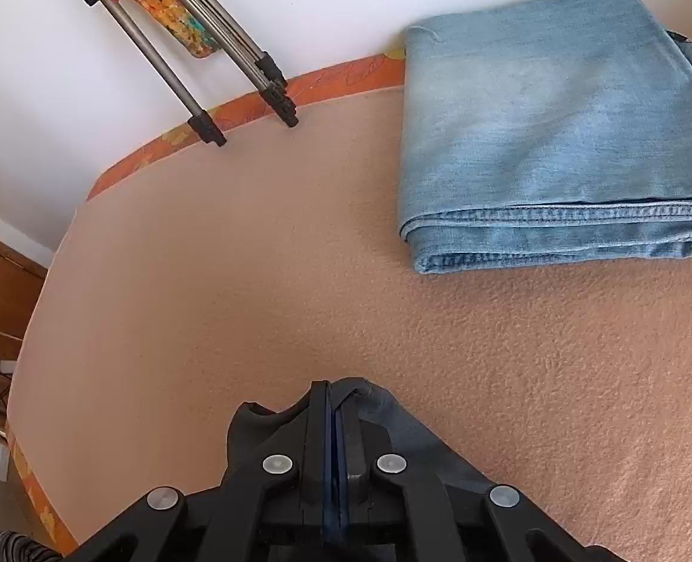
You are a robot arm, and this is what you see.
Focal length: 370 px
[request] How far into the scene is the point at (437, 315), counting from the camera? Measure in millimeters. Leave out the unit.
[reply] 204
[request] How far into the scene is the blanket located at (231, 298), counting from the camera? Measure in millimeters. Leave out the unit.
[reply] 283
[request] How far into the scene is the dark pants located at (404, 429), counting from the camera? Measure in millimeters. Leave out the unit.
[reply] 137
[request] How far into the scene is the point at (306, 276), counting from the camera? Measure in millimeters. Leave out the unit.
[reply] 258
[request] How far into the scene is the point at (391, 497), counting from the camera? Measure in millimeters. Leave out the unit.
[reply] 70
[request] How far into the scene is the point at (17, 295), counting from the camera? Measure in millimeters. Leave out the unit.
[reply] 1254
